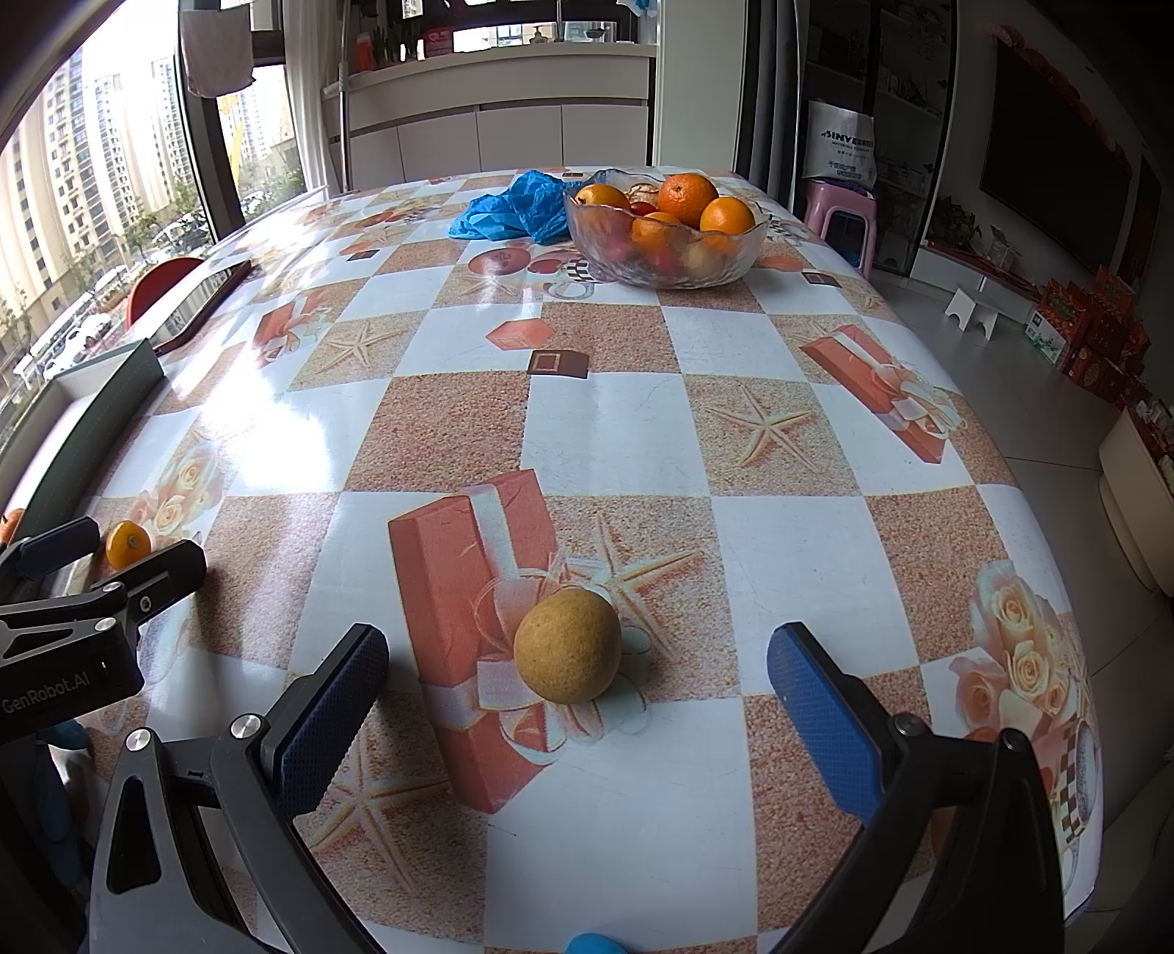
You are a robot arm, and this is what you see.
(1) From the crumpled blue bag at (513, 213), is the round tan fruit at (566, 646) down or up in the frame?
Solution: down
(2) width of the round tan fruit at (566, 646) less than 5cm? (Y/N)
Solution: Y
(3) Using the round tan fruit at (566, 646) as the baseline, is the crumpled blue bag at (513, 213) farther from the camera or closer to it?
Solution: farther
